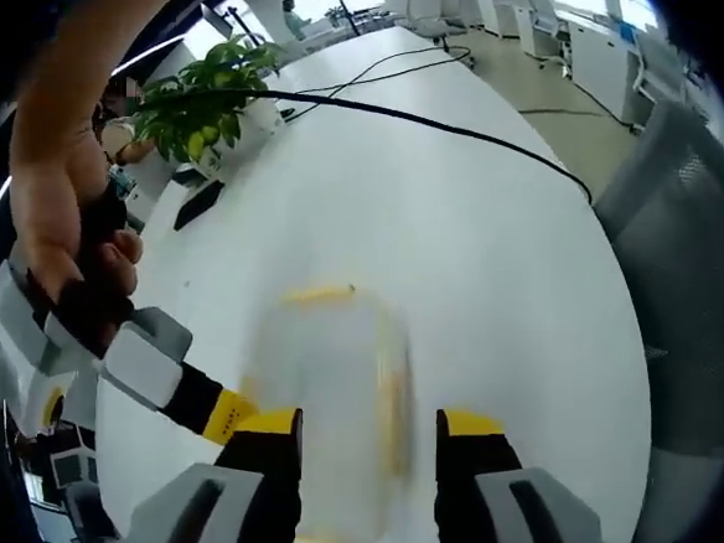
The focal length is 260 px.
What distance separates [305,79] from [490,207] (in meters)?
0.95

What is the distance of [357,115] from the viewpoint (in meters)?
0.45

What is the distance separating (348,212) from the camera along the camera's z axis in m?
0.32

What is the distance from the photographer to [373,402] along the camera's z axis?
20.1cm

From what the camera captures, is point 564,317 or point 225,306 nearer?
point 564,317

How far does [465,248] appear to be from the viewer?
0.781 feet

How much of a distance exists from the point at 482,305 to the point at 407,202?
0.482 ft

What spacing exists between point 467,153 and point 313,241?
231 millimetres

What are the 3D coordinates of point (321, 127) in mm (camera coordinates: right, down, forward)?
(-85, -300, 482)

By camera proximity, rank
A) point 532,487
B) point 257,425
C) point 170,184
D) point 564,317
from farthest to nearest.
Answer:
point 170,184
point 564,317
point 257,425
point 532,487

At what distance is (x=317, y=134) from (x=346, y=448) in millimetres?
513

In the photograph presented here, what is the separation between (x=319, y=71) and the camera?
32.24 inches

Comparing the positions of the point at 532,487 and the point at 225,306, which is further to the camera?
the point at 225,306

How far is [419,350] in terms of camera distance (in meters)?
0.21

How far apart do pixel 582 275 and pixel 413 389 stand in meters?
0.19

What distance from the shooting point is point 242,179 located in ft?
1.65

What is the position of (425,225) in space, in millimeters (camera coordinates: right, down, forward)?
(67, -49, 268)

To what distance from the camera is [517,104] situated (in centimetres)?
157.0

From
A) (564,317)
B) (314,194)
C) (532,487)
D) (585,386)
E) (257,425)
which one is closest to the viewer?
(532,487)

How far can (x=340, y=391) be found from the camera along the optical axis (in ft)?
0.71

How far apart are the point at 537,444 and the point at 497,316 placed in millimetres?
115

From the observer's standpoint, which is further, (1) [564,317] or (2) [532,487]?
(1) [564,317]

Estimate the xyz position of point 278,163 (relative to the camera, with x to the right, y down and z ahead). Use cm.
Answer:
(-16.5, -21.5, 46.8)
